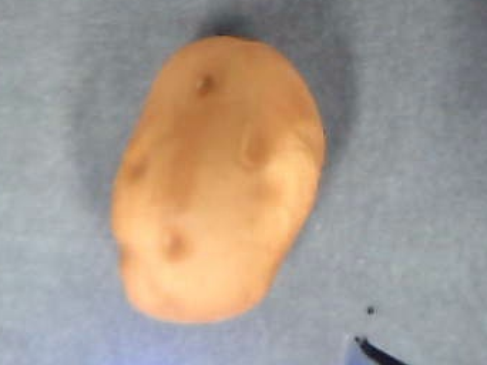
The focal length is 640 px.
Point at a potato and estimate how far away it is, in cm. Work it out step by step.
Location: (217, 178)
Opposite edges: (160, 318), (272, 48)
Size in the image = sqrt((272 - 160)^2 + (318 - 48)^2) = 292 px
True size: about 9.2 cm
Depth = focal length * true size / size in the image = 640 * 9.2 / 292 = 20.2 cm
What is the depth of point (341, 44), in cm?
22.5
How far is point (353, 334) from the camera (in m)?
0.24
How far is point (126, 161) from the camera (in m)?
0.20
